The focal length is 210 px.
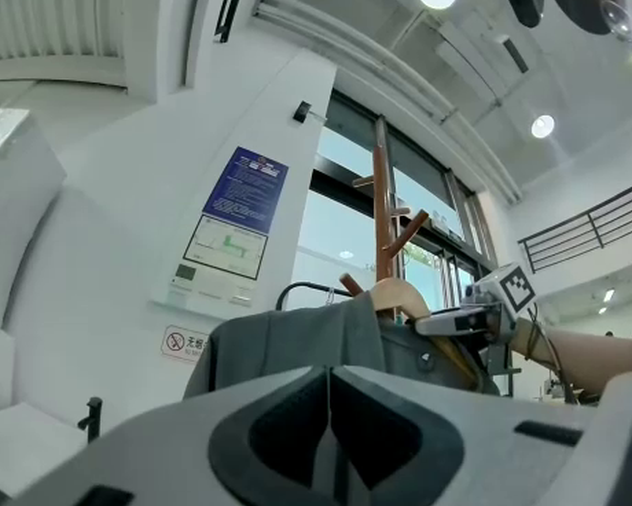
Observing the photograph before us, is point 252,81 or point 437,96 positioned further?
point 437,96

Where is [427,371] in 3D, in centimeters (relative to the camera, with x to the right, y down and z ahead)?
(15.9, 16.9, 24.4)

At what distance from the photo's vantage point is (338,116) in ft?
8.396

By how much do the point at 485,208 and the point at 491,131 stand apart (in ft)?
6.102

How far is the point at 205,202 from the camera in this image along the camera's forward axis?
2.792ft

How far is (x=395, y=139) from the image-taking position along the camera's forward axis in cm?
308.2

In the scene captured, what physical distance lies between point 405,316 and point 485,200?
5.128 meters

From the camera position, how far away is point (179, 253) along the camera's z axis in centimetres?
72.9

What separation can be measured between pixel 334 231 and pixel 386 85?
2870mm

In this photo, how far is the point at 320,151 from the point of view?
193.1cm

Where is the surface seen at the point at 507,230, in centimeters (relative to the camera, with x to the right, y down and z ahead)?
(419.6, -57.1, 352.5)

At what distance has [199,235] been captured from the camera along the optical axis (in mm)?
788

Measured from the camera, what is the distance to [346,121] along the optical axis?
258.8cm

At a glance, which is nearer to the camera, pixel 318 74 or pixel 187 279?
pixel 187 279

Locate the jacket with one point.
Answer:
(289, 340)

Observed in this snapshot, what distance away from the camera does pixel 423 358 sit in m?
0.253

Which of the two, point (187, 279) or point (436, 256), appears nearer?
point (187, 279)

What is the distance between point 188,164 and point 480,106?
526.0 cm
